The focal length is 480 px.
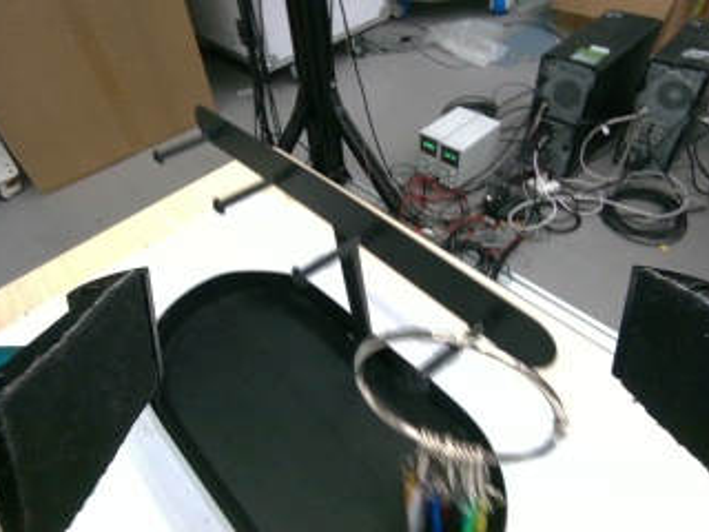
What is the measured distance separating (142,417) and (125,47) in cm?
162.2

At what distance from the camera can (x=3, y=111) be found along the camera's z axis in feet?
4.755

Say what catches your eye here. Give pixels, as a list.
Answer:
- wire key ring [464, 389]

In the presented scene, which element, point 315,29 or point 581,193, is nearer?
point 315,29

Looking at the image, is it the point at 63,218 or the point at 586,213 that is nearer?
the point at 586,213

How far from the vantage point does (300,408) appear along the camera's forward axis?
1.136 feet

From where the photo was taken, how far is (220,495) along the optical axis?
0.298 m

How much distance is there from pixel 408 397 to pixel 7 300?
420mm

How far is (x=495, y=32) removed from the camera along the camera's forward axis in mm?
2231

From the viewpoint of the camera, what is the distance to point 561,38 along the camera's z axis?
2.144 meters

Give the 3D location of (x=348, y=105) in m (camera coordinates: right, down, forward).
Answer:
(-0.024, -0.641, 1.919)

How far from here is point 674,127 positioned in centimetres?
136.6

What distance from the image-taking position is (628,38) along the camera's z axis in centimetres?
136.7

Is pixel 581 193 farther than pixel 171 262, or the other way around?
pixel 581 193

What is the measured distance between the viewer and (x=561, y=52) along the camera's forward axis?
134.2 centimetres

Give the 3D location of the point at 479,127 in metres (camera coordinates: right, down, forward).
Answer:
(0.376, -0.418, 1.467)

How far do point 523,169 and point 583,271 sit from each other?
402mm

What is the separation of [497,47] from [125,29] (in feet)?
4.972
